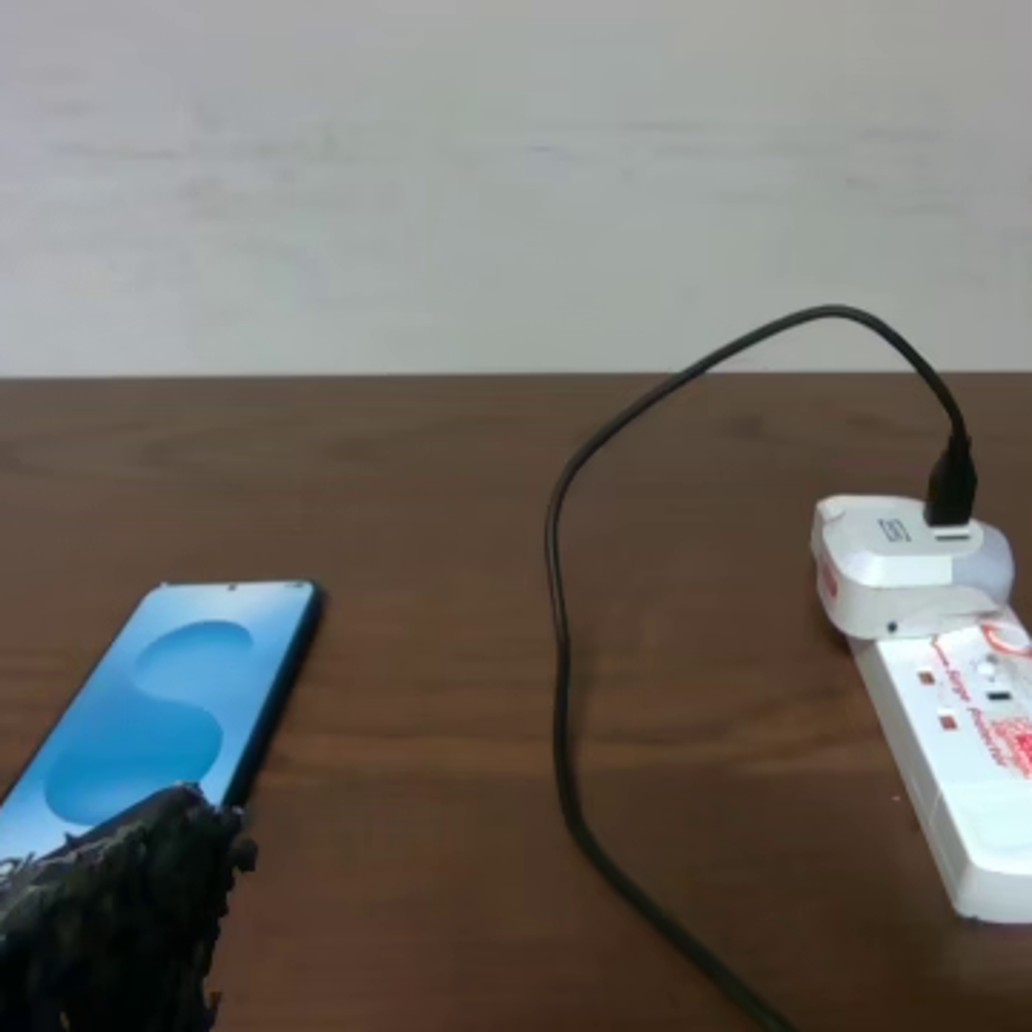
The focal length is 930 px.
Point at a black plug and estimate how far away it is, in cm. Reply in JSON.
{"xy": [953, 477], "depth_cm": 34.2}
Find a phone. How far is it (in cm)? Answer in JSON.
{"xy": [176, 706], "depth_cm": 33.4}
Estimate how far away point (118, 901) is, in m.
0.08
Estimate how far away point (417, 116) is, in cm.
52.9
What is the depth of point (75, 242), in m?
0.55
